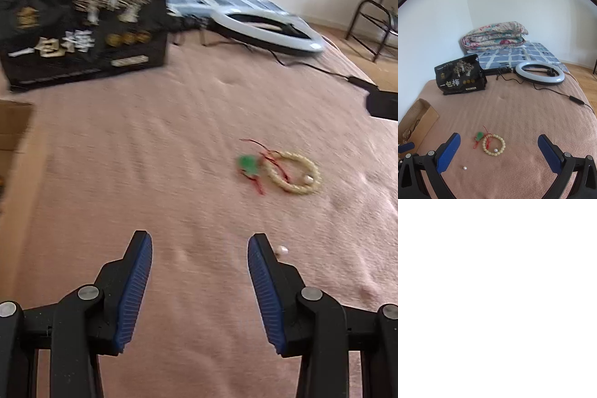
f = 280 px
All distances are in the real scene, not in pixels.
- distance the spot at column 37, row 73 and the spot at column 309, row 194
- 36.1 cm
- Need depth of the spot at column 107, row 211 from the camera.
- 23.1 cm
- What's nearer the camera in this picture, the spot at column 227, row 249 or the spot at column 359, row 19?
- the spot at column 227, row 249
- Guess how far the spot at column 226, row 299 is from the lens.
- 20.3 cm
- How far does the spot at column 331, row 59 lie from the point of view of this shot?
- 50.2 cm
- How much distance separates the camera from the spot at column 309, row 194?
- 27.5 cm
